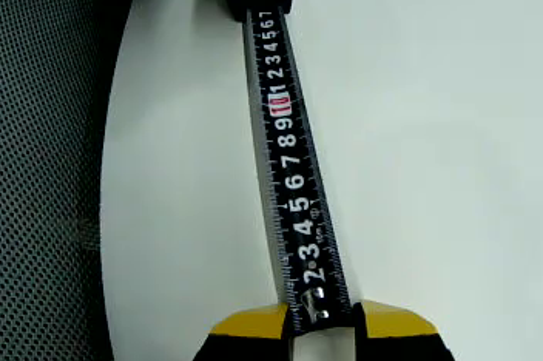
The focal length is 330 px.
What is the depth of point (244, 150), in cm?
15.7
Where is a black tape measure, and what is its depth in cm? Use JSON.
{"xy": [307, 266], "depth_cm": 12.3}
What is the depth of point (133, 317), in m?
0.123
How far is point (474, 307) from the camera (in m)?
0.122
